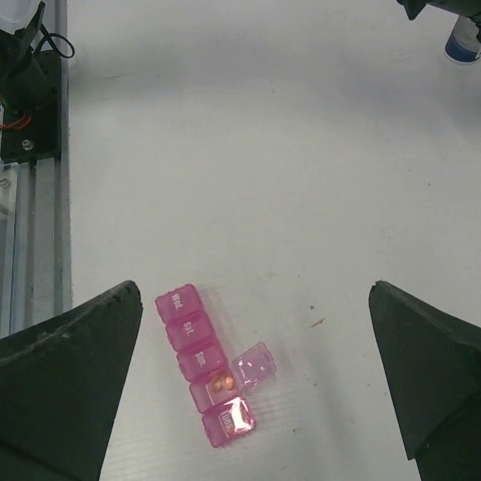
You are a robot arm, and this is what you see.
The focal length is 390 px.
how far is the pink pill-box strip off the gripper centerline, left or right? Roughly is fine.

Left: 36mm.

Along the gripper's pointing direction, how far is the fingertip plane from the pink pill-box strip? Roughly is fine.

38mm.

